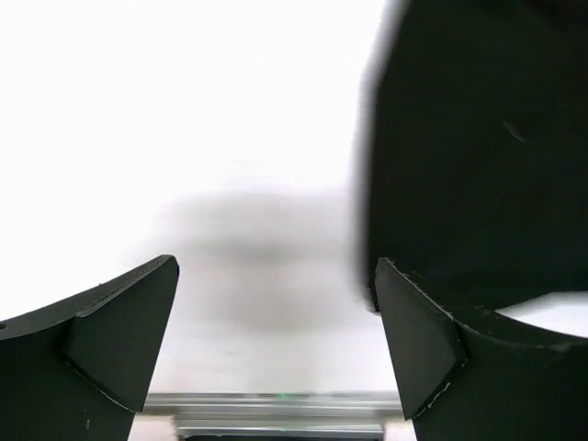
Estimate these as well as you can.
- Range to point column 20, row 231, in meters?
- 0.301 m from the camera.
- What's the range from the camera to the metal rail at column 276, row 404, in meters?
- The camera is 0.349 m from the metal rail at column 276, row 404.
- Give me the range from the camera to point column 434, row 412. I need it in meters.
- It's roughly 0.090 m from the lens.
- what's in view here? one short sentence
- there's a black cloth-like item on a white surface, a silvery metal strip and the gripper's dark fingers.
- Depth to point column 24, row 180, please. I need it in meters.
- It's about 0.287 m away.
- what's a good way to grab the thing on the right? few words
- gently pinch an edge or fold
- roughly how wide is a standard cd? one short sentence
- a standard cd is about 12 cm across.
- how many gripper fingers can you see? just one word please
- two
